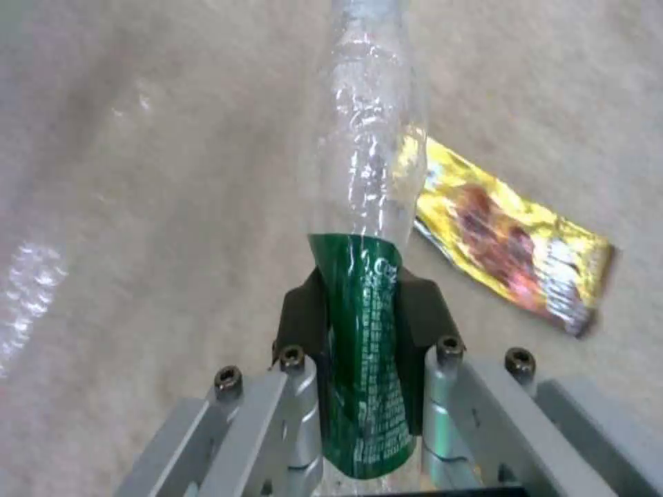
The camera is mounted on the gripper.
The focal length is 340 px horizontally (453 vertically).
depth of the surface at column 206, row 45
It's 32.2 cm away.
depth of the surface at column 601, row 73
It's 34.3 cm away.
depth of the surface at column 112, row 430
It's 26.2 cm away.
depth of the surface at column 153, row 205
It's 29.5 cm away.
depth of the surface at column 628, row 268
It's 31.2 cm away.
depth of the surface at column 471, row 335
It's 29.3 cm away.
